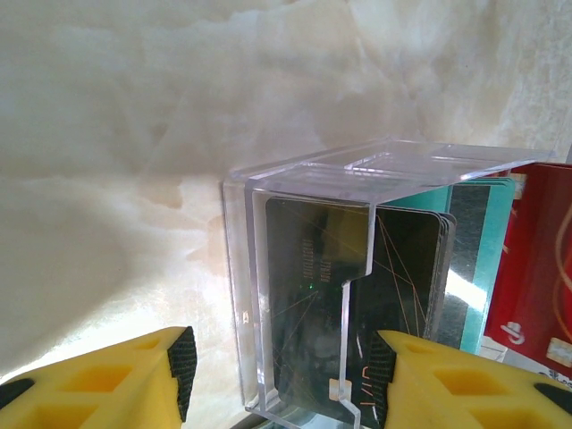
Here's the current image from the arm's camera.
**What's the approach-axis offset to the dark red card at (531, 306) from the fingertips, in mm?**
51

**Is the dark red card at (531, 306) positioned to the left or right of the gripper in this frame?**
right

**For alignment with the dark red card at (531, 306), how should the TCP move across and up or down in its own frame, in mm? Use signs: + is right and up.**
(108, -29)

